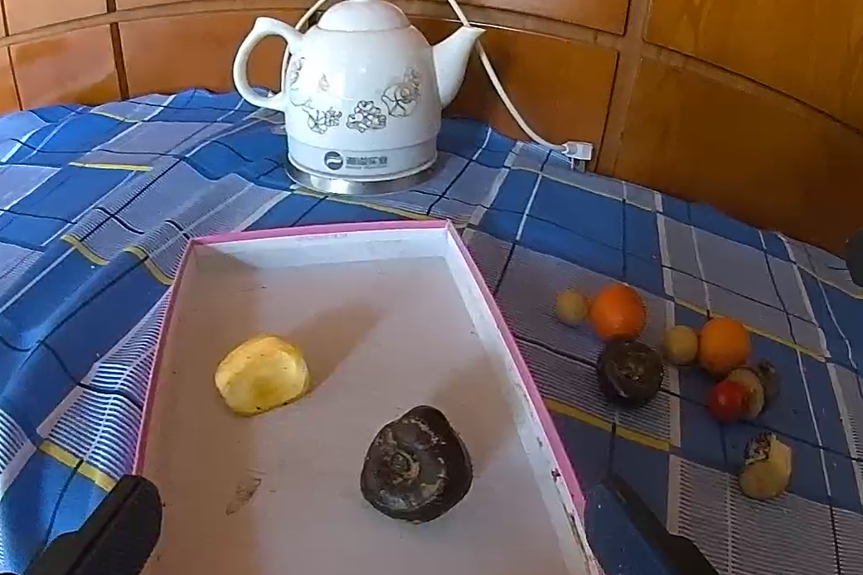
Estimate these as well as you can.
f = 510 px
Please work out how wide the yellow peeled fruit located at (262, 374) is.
4.8 cm
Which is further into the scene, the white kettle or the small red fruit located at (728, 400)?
the white kettle
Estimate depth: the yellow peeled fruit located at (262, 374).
25.7 cm
